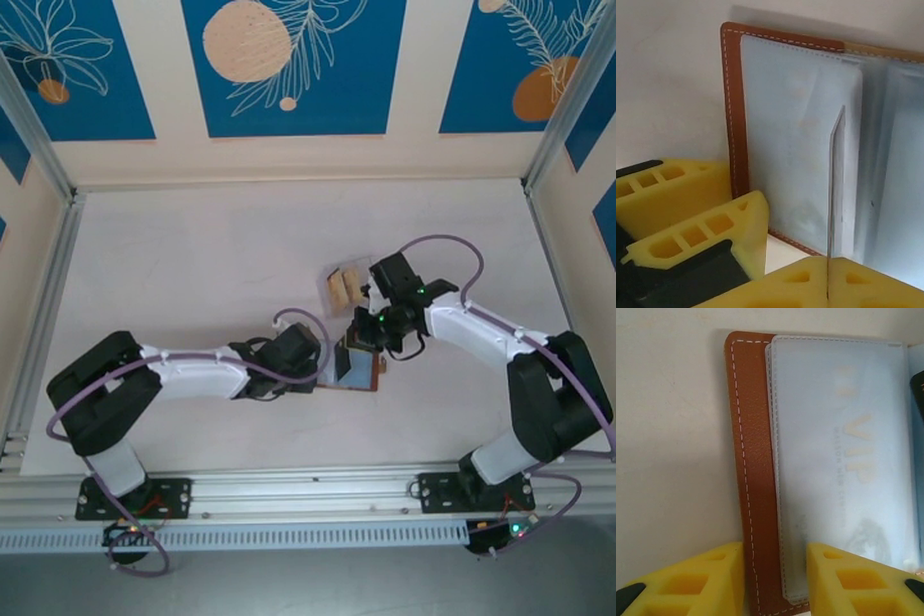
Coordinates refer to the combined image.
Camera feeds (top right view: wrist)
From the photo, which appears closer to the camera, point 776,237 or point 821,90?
point 821,90

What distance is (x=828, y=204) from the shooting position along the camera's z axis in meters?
0.169

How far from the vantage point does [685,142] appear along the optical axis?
0.753 feet

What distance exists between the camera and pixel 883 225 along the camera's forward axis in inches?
6.31

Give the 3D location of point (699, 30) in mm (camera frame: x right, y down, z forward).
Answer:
(-33, -59, 190)

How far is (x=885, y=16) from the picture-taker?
0.426 feet

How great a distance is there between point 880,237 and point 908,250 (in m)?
0.013

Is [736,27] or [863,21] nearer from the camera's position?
[863,21]

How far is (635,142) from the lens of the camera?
0.264 m

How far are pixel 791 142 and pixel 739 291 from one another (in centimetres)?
9.7

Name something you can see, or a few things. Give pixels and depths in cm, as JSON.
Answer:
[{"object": "card", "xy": [836, 185], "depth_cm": 16.4}]

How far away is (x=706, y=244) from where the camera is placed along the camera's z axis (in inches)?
6.34

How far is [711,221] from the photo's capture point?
0.570ft

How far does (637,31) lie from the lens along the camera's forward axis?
222mm

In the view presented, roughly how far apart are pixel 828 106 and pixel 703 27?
0.078m

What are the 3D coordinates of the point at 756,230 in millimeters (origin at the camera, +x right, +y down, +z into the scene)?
(-5, 33, 176)

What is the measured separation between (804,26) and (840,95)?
32mm

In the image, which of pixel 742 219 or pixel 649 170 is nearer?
pixel 742 219
